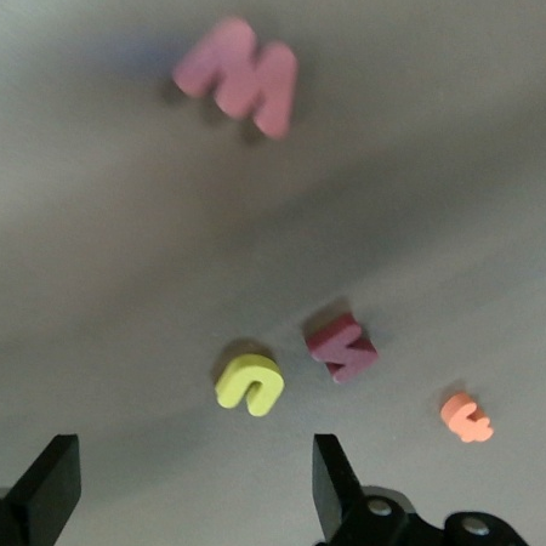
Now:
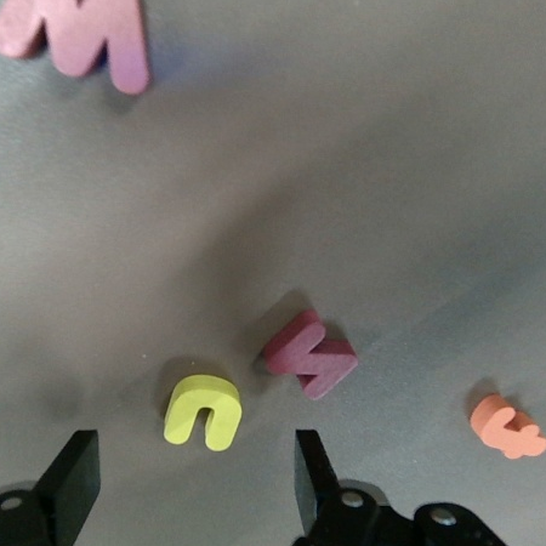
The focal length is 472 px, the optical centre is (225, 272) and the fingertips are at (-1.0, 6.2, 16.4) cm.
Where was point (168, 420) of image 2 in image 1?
[224, 388]
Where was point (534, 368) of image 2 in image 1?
[494, 374]
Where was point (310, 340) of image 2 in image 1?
[348, 337]
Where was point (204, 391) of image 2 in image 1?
[259, 368]
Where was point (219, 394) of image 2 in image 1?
[269, 372]
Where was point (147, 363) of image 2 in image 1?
[216, 340]
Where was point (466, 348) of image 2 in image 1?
[451, 355]
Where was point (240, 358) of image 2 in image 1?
[287, 344]
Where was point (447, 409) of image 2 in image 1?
[427, 400]
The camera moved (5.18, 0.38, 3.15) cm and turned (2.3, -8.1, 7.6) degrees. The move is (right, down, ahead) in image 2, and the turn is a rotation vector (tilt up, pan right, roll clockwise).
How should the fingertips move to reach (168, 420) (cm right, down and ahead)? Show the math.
In image 1: (224, 388)
Lens distortion: small
With the camera's turn undone = (224, 388) rotated by (-2.3, 8.1, -7.6) degrees = (308, 404)
Shift in x = 308 - 168 = 140 px
Pixels from centre = 308 - 225 = 83 px
Depth = (focal length * move right - pixels from centre * move ahead) / shift = (472 * 5.18 - 83 * 3.15) / 140 = (2444.96 - 261.45) / 140 = 2183.51 / 140 = 15.6 cm
Right of the camera = (x - centre x) * depth / focal length = (168 - 225) * 15.6 / 472 = -1.9 cm
Down from the camera = (y - centre y) * depth / focal length = (420 - 272) * 15.6 / 472 = 4.9 cm
Offset = (right, down, depth) - fingertips = (-1.9, 4.9, 15.6) - (-1.0, 6.2, 16.4) = (-0.9, -1.3, -0.8) cm
Between the fingers? maybe
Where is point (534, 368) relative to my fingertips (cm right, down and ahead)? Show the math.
In image 1: (494, 374)
Lens distortion: small
With the camera's turn undone = (494, 374) rotated by (-2.3, 8.1, -7.6) degrees = (608, 360)
Shift in x = 608 - 534 = 74 px
Pixels from centre = 608 - 225 = 383 px
Depth = (focal length * move right - pixels from centre * move ahead) / shift = (472 * 5.18 - 383 * 3.15) / 74 = (2444.96 - 1206.45) / 74 = 1238.51 / 74 = 16.7 cm
Right of the camera = (x - centre x) * depth / focal length = (534 - 225) * 16.7 / 472 = 10.9 cm
Down from the camera = (y - centre y) * depth / focal length = (368 - 272) * 16.7 / 472 = 3.4 cm
Offset = (right, down, depth) - fingertips = (10.9, 3.4, 16.7) - (-1.0, 6.2, 16.4) = (11.9, -2.8, 0.3) cm
Between the fingers? no
